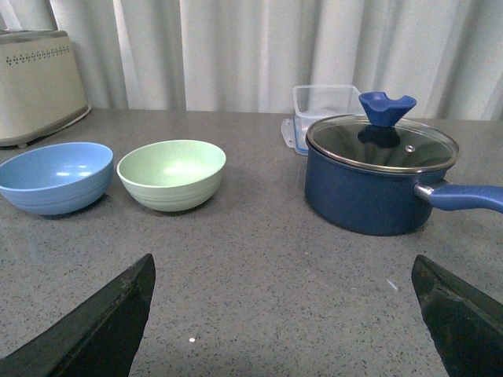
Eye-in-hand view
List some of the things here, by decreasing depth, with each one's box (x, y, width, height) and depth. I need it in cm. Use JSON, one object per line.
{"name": "clear plastic container", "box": [281, 85, 84, 70], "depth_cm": 71.5}
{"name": "beige kitchen appliance", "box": [0, 31, 90, 116], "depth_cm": 59.7}
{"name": "green bowl", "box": [117, 140, 109, 71], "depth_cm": 45.3}
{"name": "blue bowl", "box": [0, 142, 113, 73], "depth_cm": 43.7}
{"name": "blue pot with lid", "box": [305, 92, 198, 144], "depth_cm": 30.5}

